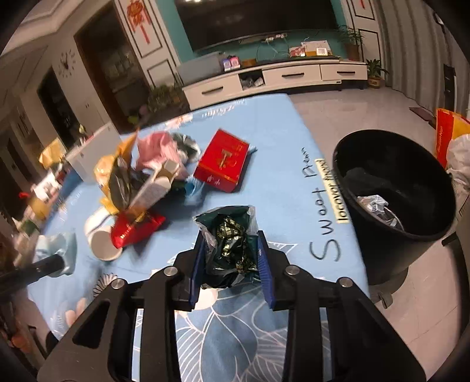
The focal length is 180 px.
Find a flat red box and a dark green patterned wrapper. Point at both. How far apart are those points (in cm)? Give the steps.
Flat red box: pixel (223, 161), depth ≈ 24.1 cm
Dark green patterned wrapper: pixel (231, 235), depth ≈ 11.4 cm
Difference across the image ≈ 7.0 cm
Depth difference = 24.1 - 11.4 = 12.7 cm
Straight-line distance = √(difference across the image² + depth difference²) = √(7.0² + 12.7²) = 14.5 cm
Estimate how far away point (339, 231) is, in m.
0.156
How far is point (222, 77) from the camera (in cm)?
153.2
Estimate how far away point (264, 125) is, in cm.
35.1
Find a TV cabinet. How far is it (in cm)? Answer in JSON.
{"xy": [294, 75], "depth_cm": 145.0}
